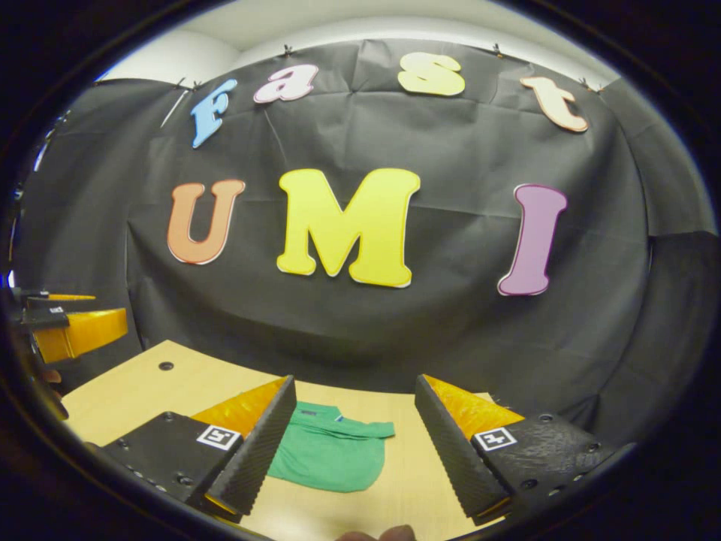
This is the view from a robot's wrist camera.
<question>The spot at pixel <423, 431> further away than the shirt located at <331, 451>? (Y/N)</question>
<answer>Y.</answer>
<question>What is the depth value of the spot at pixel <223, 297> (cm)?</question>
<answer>Its depth is about 64.9 centimeters.</answer>
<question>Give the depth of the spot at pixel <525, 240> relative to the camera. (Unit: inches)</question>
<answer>Estimated at 18.7 inches.</answer>
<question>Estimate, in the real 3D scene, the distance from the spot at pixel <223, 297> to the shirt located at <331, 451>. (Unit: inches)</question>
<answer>Close to 22.4 inches.</answer>
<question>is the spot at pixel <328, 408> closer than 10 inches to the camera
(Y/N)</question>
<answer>N.</answer>
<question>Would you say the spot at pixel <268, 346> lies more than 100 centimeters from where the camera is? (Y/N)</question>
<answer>N.</answer>
